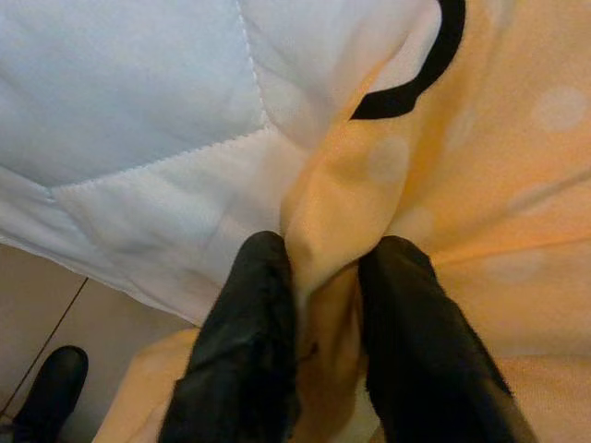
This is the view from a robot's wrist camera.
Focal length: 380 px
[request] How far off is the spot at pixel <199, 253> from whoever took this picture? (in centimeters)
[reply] 11.6 cm
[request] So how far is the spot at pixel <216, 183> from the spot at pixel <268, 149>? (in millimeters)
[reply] 18 mm
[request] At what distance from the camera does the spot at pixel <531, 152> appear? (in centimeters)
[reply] 9.0 cm
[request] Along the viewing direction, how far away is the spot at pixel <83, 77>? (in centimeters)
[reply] 9.0 cm
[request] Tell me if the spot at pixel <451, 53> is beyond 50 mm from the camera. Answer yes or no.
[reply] Yes
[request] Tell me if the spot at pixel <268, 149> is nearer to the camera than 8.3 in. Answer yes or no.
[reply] Yes
